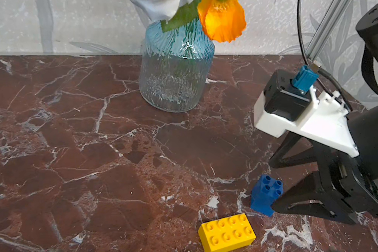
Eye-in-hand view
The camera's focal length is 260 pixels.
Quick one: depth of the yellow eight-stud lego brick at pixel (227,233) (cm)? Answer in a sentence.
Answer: The distance from the camera to the yellow eight-stud lego brick at pixel (227,233) is 30.8cm.
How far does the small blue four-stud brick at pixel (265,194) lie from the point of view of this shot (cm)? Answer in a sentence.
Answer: Seen from the camera, the small blue four-stud brick at pixel (265,194) lies at a depth of 34.5cm.
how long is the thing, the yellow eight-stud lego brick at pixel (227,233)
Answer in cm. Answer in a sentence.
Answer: The object referred to as the yellow eight-stud lego brick at pixel (227,233) is roughly 6.7cm long.
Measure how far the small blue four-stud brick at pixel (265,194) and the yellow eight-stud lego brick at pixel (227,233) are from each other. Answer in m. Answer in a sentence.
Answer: The yellow eight-stud lego brick at pixel (227,233) lies at a distance from the small blue four-stud brick at pixel (265,194) of about 0.076m.
